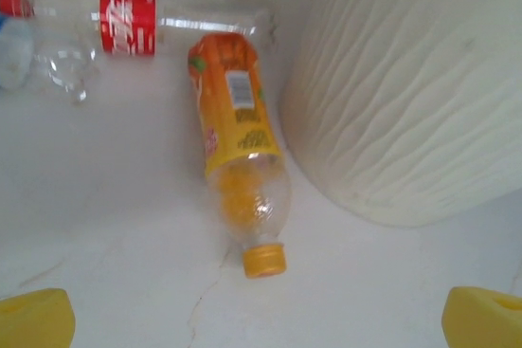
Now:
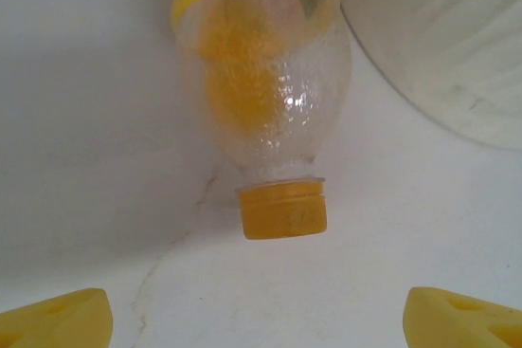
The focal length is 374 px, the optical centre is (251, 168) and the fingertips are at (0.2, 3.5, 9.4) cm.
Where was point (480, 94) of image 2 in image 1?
[366, 196]
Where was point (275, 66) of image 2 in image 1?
[254, 193]
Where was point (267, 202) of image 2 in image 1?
[255, 256]
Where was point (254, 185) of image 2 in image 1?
[248, 248]
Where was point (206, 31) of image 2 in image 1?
[221, 180]
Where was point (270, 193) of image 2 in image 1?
[256, 252]
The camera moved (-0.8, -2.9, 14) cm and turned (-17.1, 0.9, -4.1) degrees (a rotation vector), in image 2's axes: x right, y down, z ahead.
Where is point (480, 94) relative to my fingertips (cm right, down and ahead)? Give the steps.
Same point in image 1: (366, 196)
Lens distortion: small
Corrected for the turn = (366, 196) rotated by (17.1, -0.9, 4.1) degrees = (363, 91)
Parallax in x = 363 - 480 = -117 px
Pixels from centre = 363 - 251 = 112 px
Depth = (focal length * move right - pixels from centre * move ahead) / parallax = (374 * (-0.8) - 112 * 14) / (-117) = (-299.2 - 1568) / (-117) = -1867.2 / (-117) = 16.0 cm
Right of the camera = (x - centre x) * depth / focal length = (480 - 251) * 16.0 / 374 = 9.8 cm
Down from the camera = (y - centre y) * depth / focal length = (94 - 168) * 16.0 / 374 = -3.2 cm
Offset = (right, down, depth) - fingertips = (9.8, -3.2, 16.0) - (0.2, 3.5, 9.4) = (9.6, -6.7, 6.6) cm
Between the fingers? no
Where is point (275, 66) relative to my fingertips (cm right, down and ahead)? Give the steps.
Same point in image 1: (254, 193)
Lens distortion: small
Corrected for the turn = (254, 193) rotated by (17.1, -0.9, 4.1) degrees = (250, 80)
Parallax in x = 250 - 275 = -25 px
Pixels from centre = 250 - 251 = -1 px
Depth = (focal length * move right - pixels from centre * move ahead) / parallax = (374 * (-0.8) - (-1) * 14) / (-25) = (-299.2 - (-14)) / (-25) = -285.2 / (-25) = 11.4 cm
Right of the camera = (x - centre x) * depth / focal length = (275 - 251) * 11.4 / 374 = 0.7 cm
Down from the camera = (y - centre y) * depth / focal length = (66 - 168) * 11.4 / 374 = -3.1 cm
Offset = (right, down, depth) - fingertips = (0.7, -3.1, 11.4) - (0.2, 3.5, 9.4) = (0.5, -6.6, 2.0) cm
Between the fingers? no
